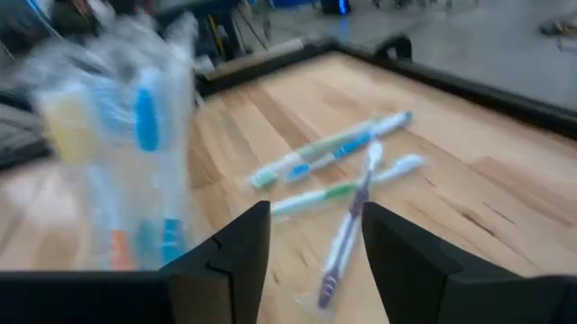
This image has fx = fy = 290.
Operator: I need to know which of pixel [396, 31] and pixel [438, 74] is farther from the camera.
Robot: pixel [396, 31]
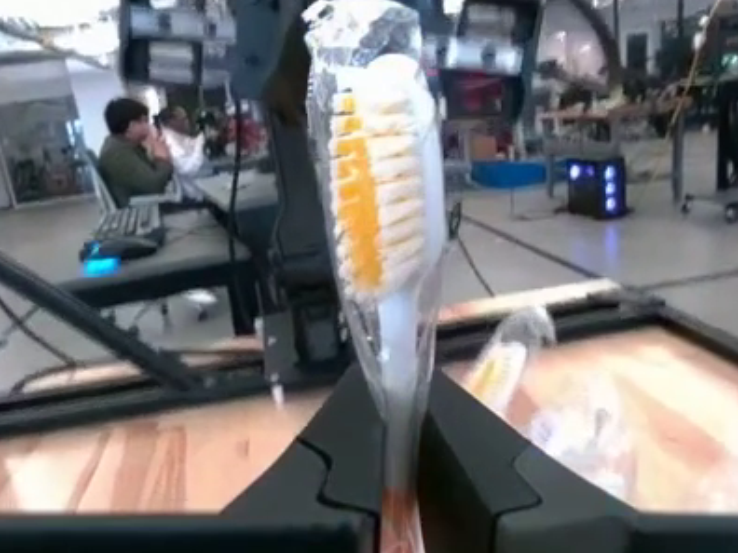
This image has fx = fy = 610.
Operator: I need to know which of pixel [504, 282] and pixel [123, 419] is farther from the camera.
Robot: pixel [504, 282]
